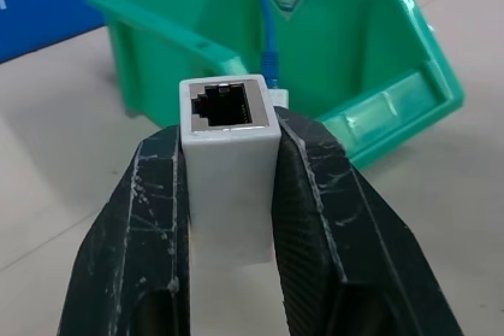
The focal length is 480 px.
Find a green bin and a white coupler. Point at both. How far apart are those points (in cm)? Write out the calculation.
Green bin: pixel (387, 104), depth ≈ 20.5 cm
White coupler: pixel (229, 168), depth ≈ 8.5 cm
Offset in the image plane ≈ 8.1 cm
Depth offset = 20.5 - 8.5 = 12.0 cm
Straight-line distance = √(offset in the image plane² + depth offset²) = √(8.1² + 12.0²) = 14.5 cm
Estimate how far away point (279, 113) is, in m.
0.090
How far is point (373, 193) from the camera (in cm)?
6.8
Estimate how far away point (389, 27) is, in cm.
22.8
